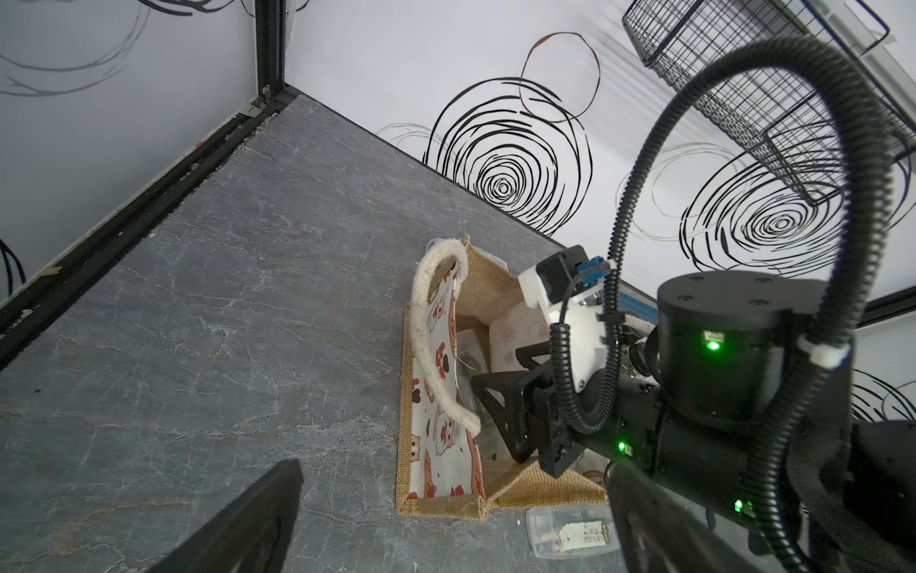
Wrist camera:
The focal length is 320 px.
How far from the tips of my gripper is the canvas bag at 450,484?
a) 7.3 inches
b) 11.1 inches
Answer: a
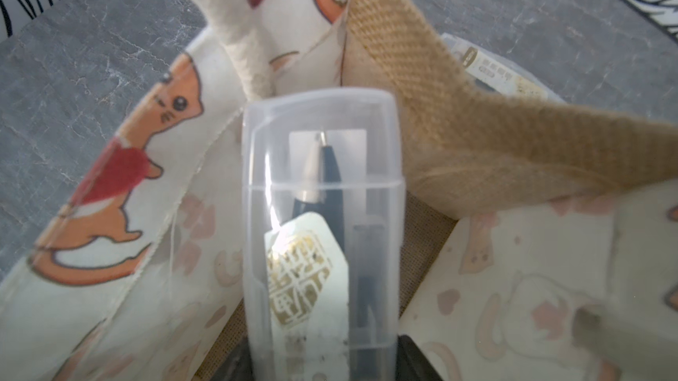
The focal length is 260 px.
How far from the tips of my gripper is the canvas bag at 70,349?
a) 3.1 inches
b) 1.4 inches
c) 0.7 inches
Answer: a
